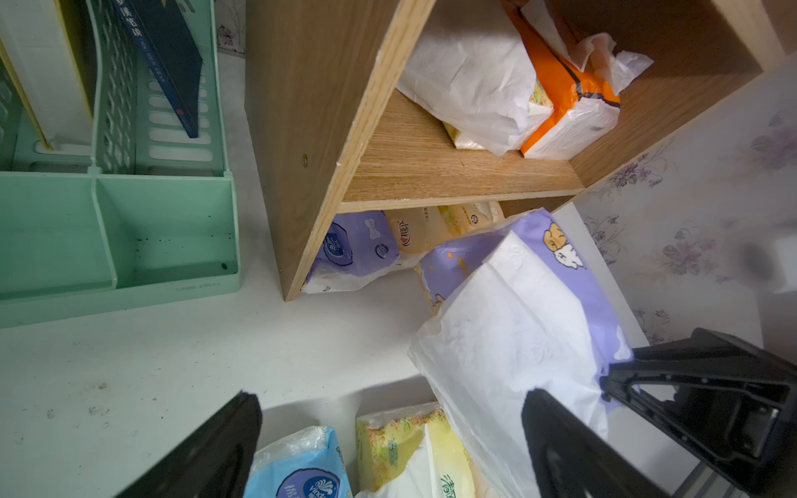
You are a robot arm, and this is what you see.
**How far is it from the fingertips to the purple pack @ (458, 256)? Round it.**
12 centimeters

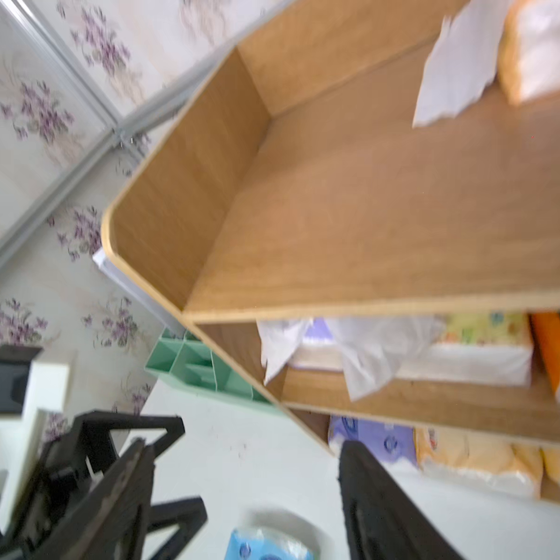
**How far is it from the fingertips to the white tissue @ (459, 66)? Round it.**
25 centimeters

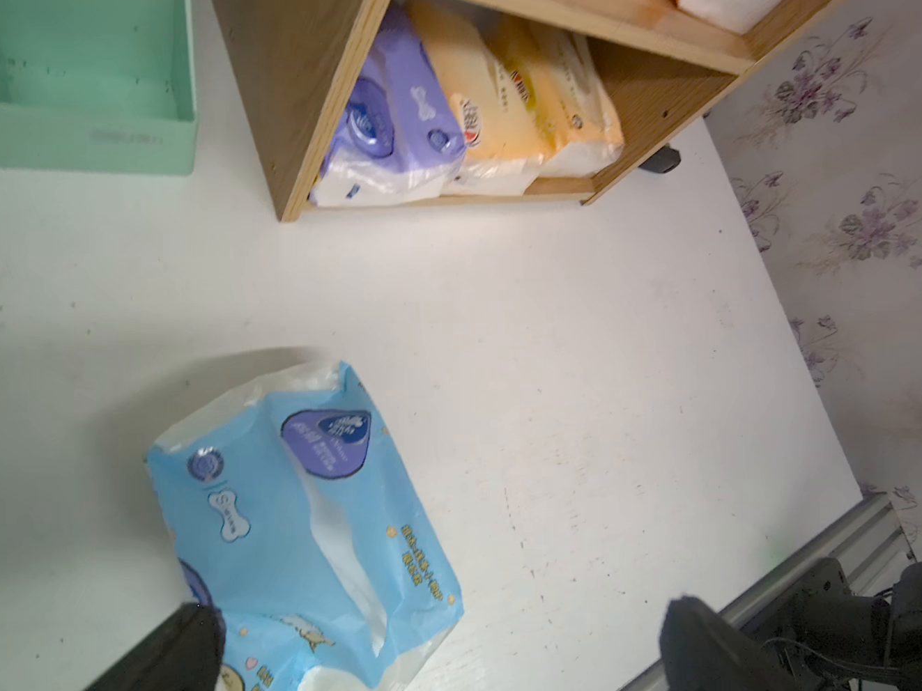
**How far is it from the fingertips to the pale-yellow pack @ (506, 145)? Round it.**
32 centimeters

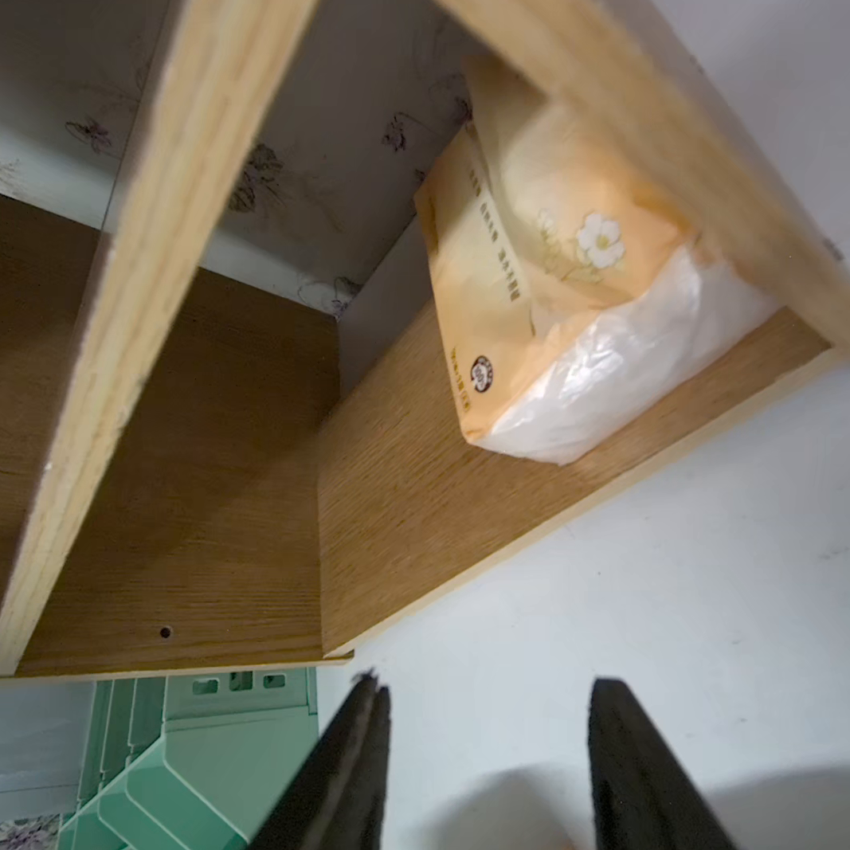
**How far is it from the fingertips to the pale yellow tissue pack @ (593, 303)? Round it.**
10 centimeters

